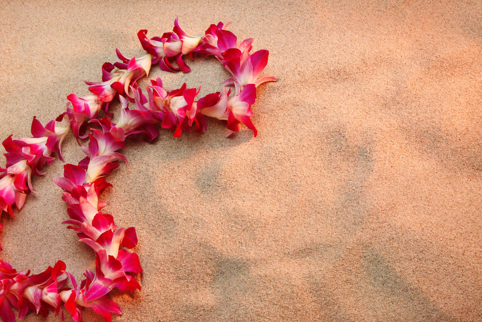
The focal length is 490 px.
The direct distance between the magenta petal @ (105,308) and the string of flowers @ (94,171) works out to 6.7in.
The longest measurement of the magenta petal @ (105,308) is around 1.3in.
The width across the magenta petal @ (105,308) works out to 0.8in.
